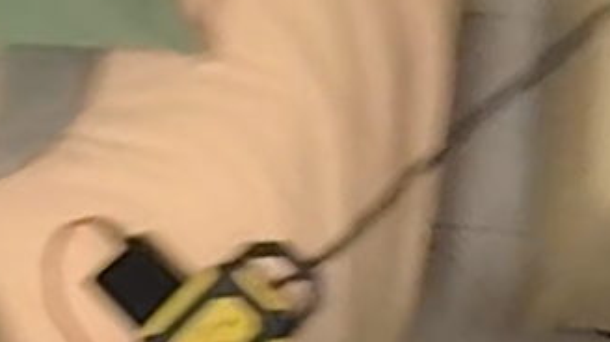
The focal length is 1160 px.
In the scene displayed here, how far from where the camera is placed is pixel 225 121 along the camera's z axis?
0.904 m

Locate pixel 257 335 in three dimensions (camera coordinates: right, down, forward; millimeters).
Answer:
(-35, 120, 839)

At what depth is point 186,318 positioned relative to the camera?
83.2cm

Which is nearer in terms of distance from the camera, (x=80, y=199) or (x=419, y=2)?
(x=80, y=199)

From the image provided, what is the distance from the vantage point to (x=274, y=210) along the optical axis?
906mm

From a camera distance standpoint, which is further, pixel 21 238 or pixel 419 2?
pixel 419 2

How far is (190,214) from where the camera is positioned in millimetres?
890

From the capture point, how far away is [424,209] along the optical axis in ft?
3.701

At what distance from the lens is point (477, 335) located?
133.4cm

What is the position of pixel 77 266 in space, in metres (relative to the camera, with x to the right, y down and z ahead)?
(-0.169, 0.071, 0.859)

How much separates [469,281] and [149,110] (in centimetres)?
56.6

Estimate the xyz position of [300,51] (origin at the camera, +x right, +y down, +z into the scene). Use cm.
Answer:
(-0.4, -9.5, 92.8)

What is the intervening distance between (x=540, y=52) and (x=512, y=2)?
2.72 inches

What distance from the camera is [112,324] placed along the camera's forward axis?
855mm

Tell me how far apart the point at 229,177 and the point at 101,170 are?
100 mm

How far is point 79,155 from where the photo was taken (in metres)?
0.909

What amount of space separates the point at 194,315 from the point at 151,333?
33mm

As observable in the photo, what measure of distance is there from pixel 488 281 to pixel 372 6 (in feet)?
1.608

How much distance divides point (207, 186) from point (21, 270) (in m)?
0.156

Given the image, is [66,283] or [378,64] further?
[378,64]

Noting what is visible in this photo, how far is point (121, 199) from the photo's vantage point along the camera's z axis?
2.929 ft
